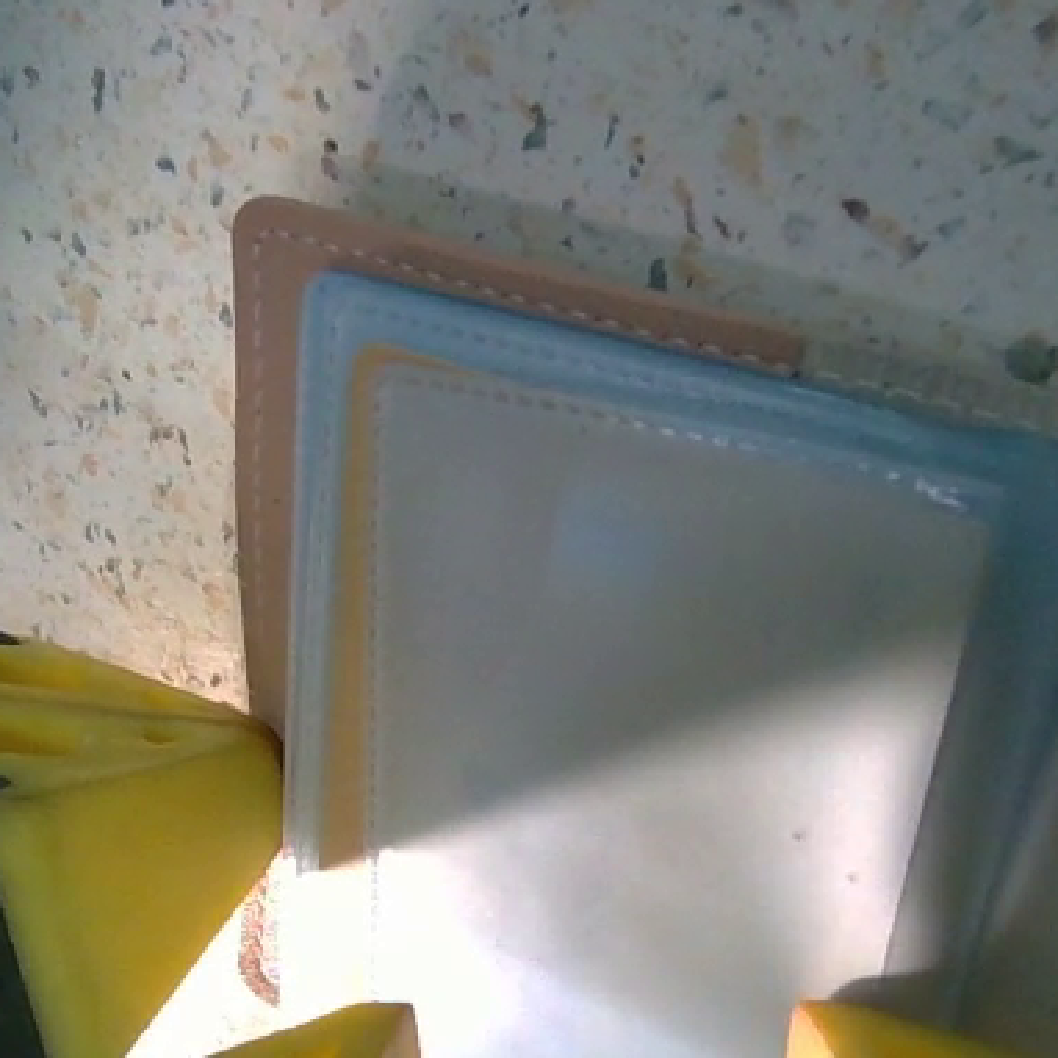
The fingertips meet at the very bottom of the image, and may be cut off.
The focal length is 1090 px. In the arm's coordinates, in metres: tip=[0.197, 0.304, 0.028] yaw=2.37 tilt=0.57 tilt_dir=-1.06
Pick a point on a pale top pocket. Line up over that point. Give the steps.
Pale top pocket: at (641, 727)
Going straight down, the gripper lands at: (653, 1005)
Error right in the picture ~ 0.000 m
Error up in the picture ~ 0.028 m
Picture right, in the arm's axes = (cos(yaw), sin(yaw)) = (cos(2.37), sin(2.37)) = (-0.717, 0.697)
Picture up, in the arm's axes = (-sin(yaw), cos(yaw)) = (-0.697, -0.717)
Move = error right * picture right + error up * picture up = 0.000 * (-0.717, 0.697) + 0.028 * (-0.697, -0.717) = (-0.020, -0.020) m
Target = tip + move = (0.197, 0.304) + (-0.020, -0.020) = (0.177, 0.284) m
Distance to move = sqrt((-0.020)**2 + (-0.020)**2) = 0.028 m
Lined up before the move (within 0.02 m)? 0.028 >= 0.02, so no
